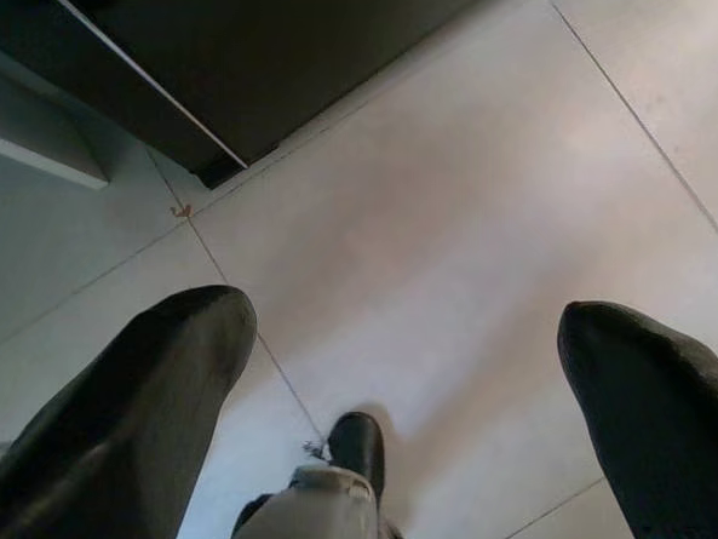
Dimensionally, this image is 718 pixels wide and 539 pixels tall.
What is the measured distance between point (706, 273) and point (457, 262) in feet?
1.151

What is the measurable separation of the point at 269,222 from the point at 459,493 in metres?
0.444

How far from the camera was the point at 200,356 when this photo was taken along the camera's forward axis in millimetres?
79

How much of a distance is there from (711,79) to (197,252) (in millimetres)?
754

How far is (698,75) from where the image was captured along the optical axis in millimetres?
676

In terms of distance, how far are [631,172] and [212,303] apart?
0.727m

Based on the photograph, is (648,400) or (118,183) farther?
(118,183)

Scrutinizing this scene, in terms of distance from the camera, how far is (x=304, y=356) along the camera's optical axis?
65.8cm

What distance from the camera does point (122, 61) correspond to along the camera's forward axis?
1.294 feet

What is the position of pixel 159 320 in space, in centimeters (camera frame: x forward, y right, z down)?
(7.6, -3.1, 0.8)

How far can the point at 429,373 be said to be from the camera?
65.5cm

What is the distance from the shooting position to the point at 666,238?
2.196ft

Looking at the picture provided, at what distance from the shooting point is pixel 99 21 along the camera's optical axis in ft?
1.147

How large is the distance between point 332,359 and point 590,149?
0.459 metres

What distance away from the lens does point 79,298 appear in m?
0.665

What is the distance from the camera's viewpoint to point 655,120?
675 millimetres

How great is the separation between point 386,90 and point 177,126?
0.287m

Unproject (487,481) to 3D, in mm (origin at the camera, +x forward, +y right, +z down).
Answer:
(648, 171, 284)

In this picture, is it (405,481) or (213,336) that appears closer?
(213,336)

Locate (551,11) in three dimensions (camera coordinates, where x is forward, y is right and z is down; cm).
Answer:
(67.1, 26.7, -35.8)
